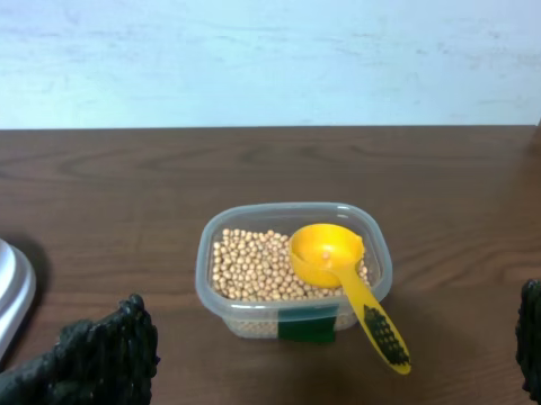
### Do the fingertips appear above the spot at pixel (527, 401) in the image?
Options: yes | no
yes

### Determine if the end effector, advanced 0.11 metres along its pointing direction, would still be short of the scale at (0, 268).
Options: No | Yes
Yes

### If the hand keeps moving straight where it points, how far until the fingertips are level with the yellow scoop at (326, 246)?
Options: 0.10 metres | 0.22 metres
0.22 metres

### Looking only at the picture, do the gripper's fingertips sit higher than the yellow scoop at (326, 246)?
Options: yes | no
no

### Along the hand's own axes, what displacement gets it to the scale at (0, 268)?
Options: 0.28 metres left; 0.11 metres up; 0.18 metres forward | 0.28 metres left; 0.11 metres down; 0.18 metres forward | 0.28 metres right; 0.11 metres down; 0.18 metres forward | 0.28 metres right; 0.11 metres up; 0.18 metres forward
0.28 metres left; 0.11 metres down; 0.18 metres forward

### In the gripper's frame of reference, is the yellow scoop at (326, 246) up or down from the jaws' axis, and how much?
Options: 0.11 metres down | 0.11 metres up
0.11 metres down

